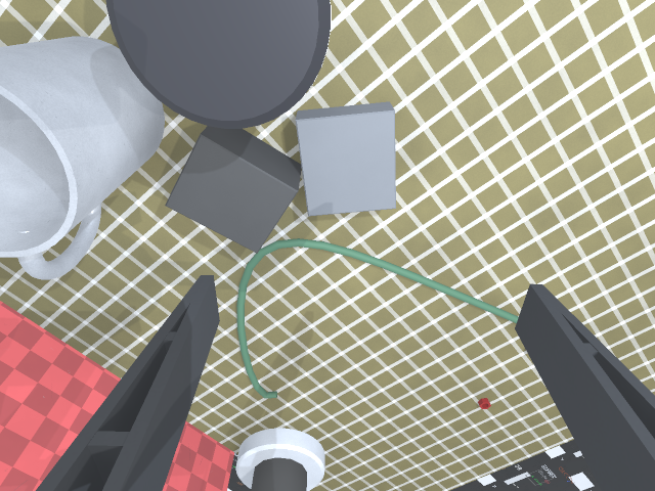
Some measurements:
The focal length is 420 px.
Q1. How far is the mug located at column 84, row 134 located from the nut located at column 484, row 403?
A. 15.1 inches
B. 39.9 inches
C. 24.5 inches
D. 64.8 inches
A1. A.

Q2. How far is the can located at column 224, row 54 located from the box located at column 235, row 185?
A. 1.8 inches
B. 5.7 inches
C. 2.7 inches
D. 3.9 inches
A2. D.

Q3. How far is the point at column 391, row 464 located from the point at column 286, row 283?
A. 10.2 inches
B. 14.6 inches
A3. A.

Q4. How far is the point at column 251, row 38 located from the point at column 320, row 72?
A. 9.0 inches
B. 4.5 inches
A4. B.

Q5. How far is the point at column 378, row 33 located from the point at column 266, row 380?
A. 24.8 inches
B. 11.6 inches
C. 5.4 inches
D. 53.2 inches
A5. B.

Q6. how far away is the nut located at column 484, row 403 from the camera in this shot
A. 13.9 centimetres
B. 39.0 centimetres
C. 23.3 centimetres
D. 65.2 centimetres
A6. B.

